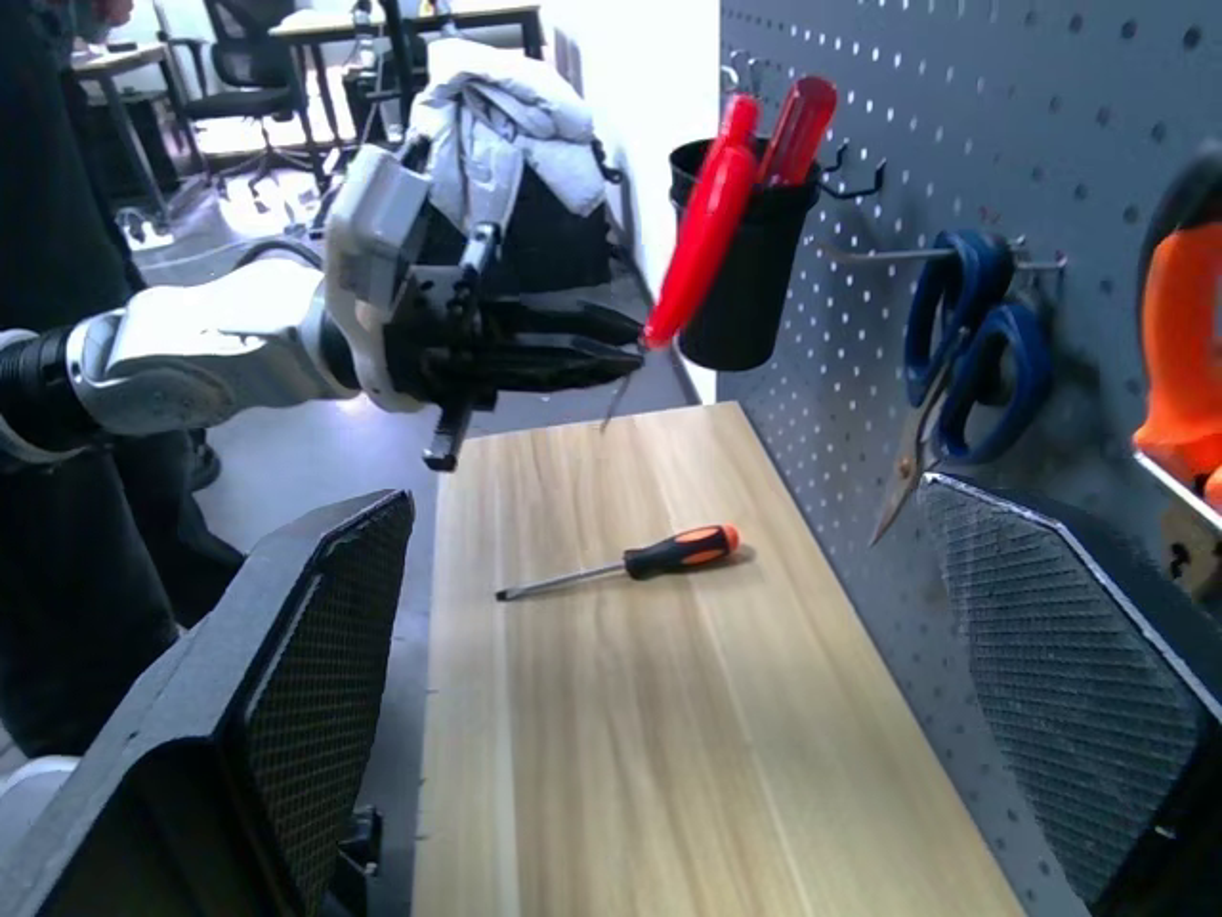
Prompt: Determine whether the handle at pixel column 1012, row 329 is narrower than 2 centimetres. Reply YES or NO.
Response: NO

